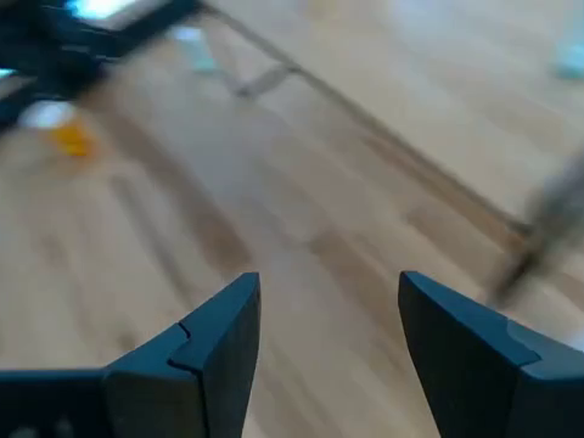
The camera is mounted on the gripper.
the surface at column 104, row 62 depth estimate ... 0.63m
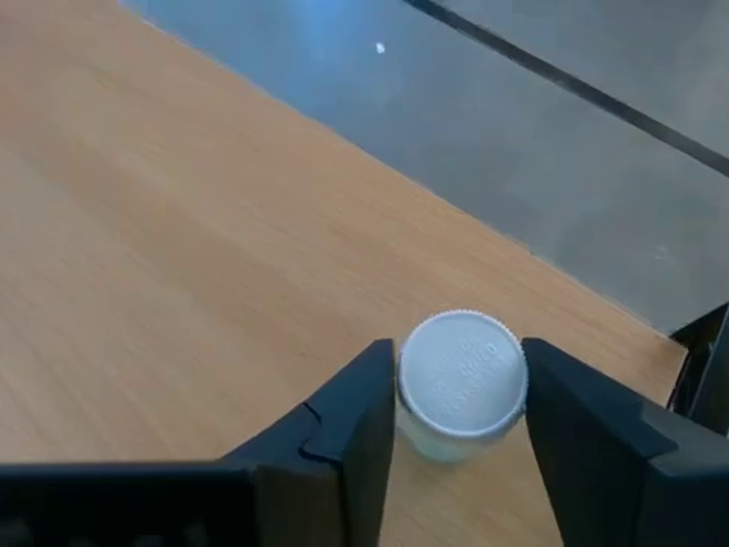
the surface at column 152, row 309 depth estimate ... 0.16m
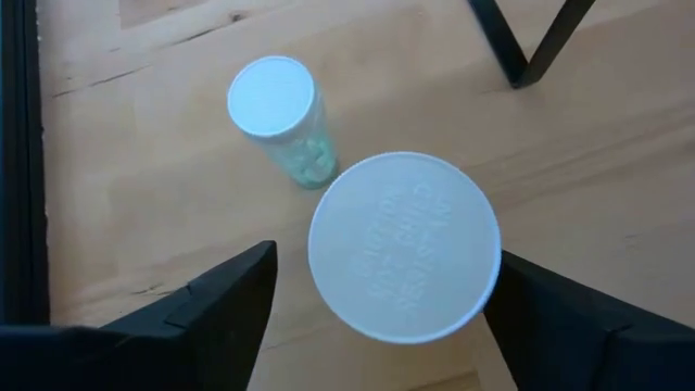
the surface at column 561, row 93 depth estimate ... 0.16m
